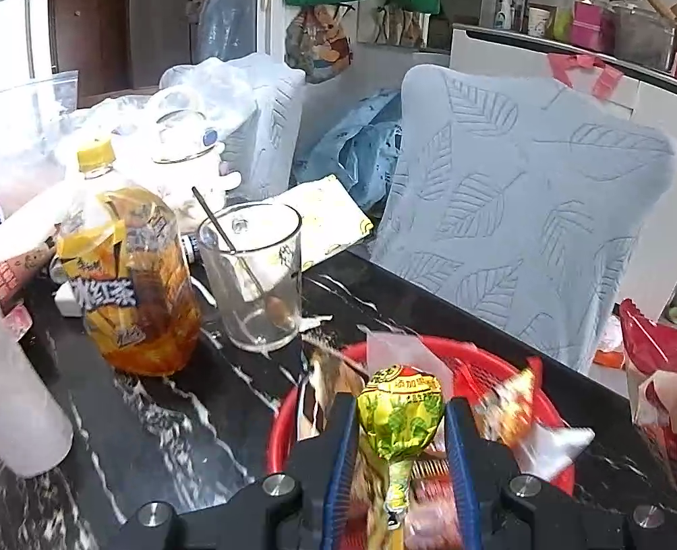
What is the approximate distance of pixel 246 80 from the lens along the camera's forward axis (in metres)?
0.60

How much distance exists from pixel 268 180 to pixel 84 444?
1.497ft

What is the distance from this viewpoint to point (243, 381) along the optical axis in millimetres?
330

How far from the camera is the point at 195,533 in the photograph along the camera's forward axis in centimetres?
6.5

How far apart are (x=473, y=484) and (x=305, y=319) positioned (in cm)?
32.3

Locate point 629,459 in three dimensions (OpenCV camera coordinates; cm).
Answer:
(22.4, 14.4, 24.1)

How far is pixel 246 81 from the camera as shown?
1.968 ft

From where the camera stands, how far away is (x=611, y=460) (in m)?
0.24

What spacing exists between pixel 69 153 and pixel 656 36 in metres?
1.53

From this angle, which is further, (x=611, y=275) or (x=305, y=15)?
(x=305, y=15)

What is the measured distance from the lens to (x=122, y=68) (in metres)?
2.97

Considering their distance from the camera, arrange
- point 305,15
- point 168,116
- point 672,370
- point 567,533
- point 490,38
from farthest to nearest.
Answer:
point 305,15
point 490,38
point 168,116
point 672,370
point 567,533

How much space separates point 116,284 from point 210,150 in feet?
0.80

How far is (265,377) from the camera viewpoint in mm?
333

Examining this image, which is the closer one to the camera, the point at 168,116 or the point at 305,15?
the point at 168,116

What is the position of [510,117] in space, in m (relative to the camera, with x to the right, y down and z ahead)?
(0.252, -0.244, 0.558)

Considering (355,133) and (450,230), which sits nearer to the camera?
(450,230)

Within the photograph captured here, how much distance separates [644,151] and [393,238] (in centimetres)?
41.7

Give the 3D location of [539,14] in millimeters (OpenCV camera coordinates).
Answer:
(719, -1023, 1222)

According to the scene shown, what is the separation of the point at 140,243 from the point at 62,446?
17.7 centimetres

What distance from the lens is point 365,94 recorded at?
208.8cm

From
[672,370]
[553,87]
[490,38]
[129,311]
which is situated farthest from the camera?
[490,38]

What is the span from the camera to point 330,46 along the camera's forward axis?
1784mm
